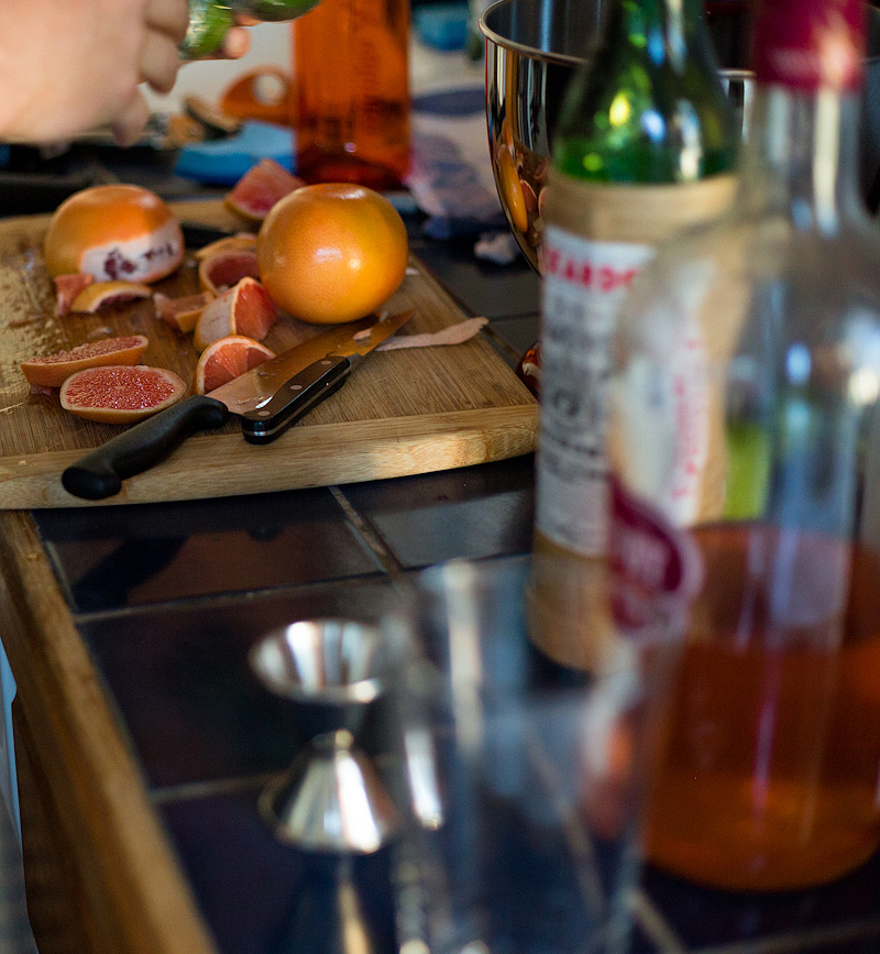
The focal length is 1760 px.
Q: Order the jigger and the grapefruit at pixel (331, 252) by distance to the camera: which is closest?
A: the jigger
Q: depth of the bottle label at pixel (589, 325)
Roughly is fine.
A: roughly 27 inches
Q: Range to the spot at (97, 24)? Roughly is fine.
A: roughly 37 inches
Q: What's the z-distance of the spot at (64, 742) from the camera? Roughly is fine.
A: roughly 30 inches
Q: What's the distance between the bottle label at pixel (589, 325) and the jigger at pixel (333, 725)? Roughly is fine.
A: roughly 7 inches
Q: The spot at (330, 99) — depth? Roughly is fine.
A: roughly 52 inches
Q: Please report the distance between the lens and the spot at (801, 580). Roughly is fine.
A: roughly 26 inches
